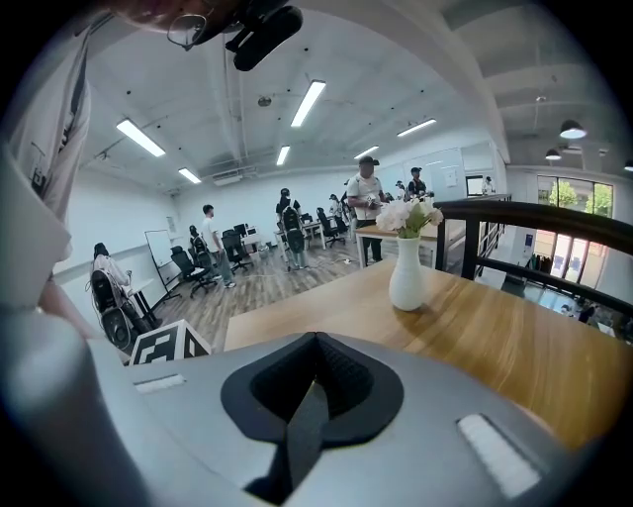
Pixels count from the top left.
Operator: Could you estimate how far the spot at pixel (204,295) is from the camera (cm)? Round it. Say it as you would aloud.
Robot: two hundred sixty-four centimetres
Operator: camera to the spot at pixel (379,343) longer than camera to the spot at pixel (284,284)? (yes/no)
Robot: no
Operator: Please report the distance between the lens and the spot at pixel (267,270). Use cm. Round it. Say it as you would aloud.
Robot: three hundred forty centimetres
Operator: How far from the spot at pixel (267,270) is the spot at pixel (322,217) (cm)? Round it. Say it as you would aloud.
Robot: one hundred ninety-eight centimetres
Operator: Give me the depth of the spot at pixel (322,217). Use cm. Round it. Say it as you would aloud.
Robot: three hundred ninety-one centimetres
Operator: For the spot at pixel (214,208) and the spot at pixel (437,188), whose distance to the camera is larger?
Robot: the spot at pixel (214,208)
